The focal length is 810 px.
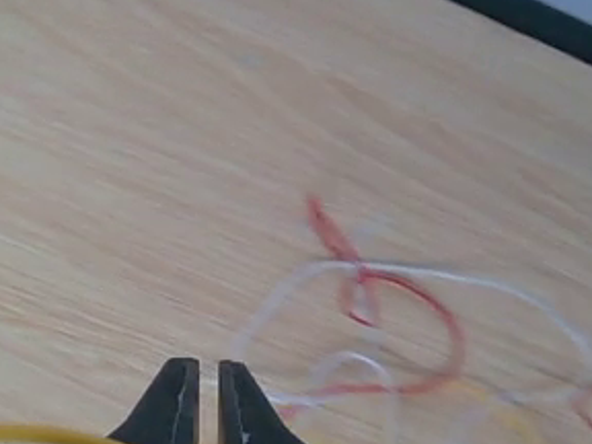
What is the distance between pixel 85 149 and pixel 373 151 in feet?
0.454

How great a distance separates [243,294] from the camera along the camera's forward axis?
36.8 cm

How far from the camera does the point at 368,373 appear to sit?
14.49 inches

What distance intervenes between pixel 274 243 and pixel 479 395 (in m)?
0.118

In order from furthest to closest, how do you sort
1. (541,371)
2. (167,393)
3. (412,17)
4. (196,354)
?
(412,17), (541,371), (196,354), (167,393)

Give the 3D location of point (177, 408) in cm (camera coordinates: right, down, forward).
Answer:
(-1.6, 2.6, 11.0)

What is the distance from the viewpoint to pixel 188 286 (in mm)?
365

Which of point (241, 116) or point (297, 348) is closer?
point (297, 348)

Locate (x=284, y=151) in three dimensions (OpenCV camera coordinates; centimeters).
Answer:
(-0.6, -3.4, 39.3)

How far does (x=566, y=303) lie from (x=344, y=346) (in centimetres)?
11.2

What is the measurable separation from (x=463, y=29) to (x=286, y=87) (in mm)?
101

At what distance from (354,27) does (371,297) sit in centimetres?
14.0

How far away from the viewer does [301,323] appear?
0.369 meters

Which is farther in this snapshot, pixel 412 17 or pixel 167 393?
pixel 412 17

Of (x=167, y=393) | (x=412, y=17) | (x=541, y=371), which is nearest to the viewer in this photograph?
(x=167, y=393)

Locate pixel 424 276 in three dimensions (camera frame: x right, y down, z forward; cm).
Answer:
(6.0, 2.6, 38.7)

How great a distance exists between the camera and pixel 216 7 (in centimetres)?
41.0

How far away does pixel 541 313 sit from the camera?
15.46 inches

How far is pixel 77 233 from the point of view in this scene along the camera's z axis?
0.362 meters

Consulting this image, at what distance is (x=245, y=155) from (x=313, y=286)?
71 mm

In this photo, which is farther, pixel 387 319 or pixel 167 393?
pixel 387 319

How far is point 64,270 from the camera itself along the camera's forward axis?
1.167 ft

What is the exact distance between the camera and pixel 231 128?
392 millimetres
